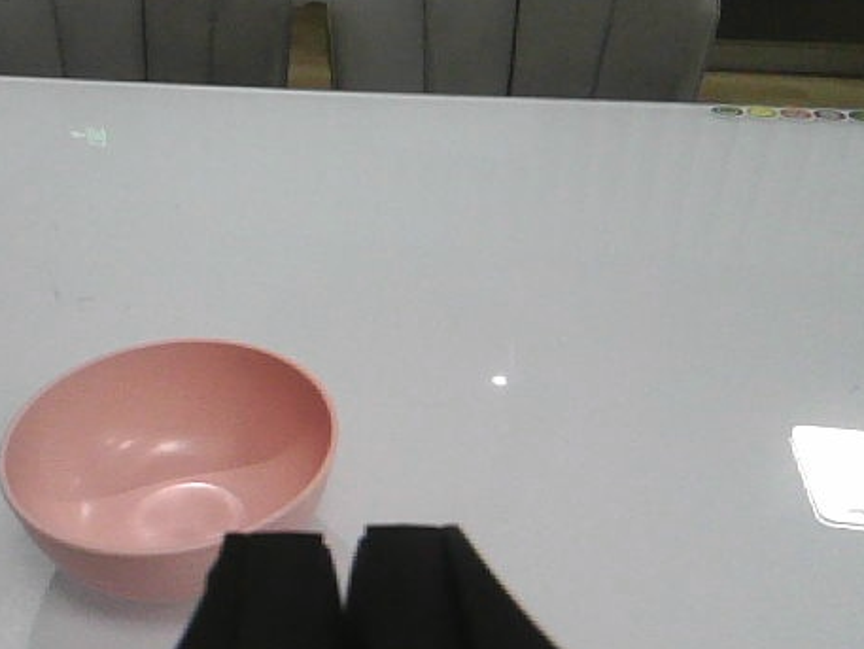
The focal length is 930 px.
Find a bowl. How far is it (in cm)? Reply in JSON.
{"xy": [165, 447], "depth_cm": 42.4}
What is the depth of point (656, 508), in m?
0.42
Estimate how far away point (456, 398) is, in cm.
48.7
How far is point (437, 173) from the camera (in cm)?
72.5
